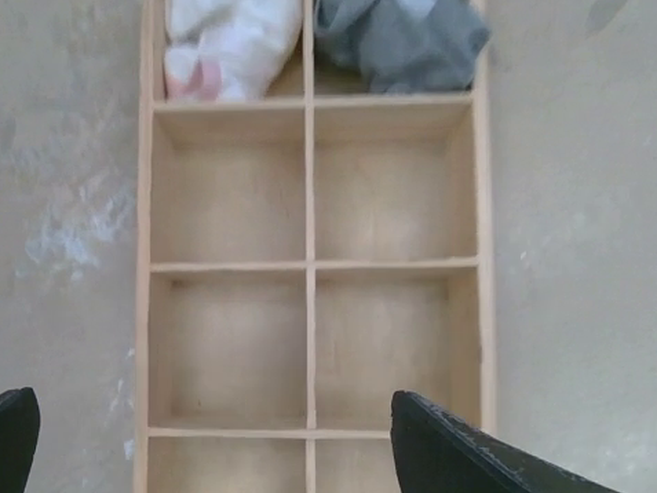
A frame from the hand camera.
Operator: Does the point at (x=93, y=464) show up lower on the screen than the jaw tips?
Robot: yes
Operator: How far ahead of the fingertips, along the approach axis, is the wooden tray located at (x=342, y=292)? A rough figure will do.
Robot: 137 millimetres
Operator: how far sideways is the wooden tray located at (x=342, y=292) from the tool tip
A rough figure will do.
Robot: right: 61 millimetres
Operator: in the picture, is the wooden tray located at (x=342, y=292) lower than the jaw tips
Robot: no
